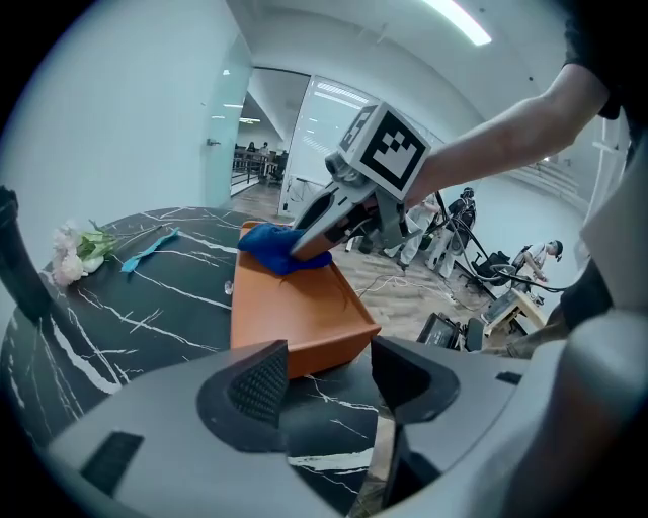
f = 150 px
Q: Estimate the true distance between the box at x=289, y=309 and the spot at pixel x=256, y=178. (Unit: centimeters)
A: Approx. 523.9 centimeters.
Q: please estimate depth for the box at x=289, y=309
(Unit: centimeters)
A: Approx. 12.5 centimeters.
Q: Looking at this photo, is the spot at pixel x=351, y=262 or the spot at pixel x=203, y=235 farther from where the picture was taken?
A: The spot at pixel x=351, y=262.
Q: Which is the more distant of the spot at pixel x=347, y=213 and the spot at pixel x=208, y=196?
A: The spot at pixel x=208, y=196.
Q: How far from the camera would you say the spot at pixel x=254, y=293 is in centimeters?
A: Approx. 12.7 centimeters.
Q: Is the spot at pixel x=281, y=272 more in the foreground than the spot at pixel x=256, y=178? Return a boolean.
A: True
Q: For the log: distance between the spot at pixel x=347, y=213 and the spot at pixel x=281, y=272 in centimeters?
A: Approx. 10.1 centimeters.
